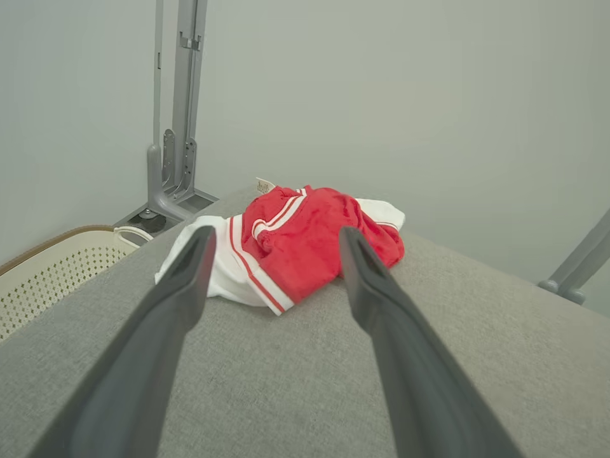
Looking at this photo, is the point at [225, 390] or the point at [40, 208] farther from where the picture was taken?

the point at [40, 208]

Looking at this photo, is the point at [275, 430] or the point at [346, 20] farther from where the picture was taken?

the point at [346, 20]

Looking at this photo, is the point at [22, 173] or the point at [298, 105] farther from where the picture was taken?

the point at [298, 105]

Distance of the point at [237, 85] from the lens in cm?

68.4 cm

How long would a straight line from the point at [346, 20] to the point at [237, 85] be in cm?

26.1 cm

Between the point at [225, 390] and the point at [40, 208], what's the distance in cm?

49.2 cm

